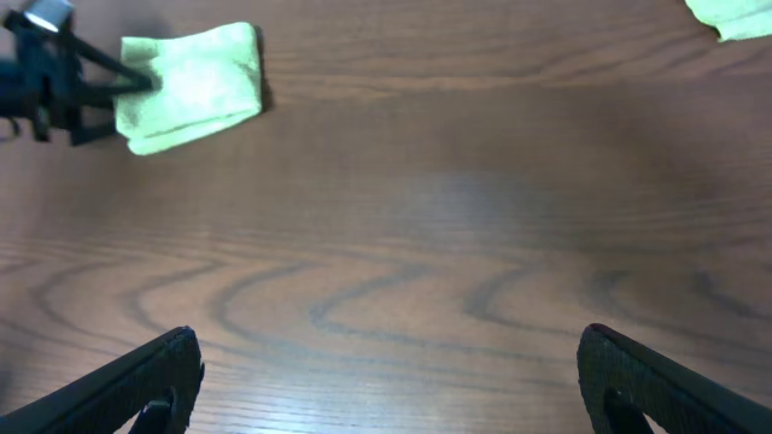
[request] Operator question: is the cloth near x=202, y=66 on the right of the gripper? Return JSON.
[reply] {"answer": false}
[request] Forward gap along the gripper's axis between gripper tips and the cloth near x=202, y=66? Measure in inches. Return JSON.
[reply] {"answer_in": 14.6}
